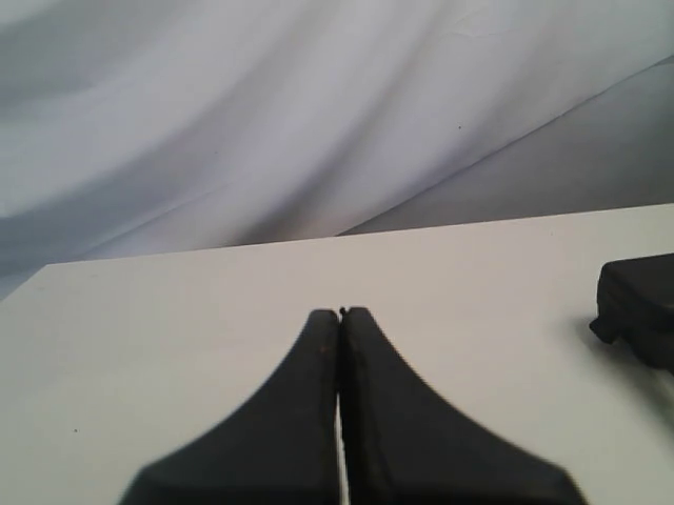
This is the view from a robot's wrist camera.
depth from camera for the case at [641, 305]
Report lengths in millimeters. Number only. 401
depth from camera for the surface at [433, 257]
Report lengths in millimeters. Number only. 647
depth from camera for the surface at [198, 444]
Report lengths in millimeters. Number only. 64
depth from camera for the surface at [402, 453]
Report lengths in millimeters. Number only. 61
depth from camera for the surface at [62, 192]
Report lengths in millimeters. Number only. 832
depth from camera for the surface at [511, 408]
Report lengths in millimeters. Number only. 396
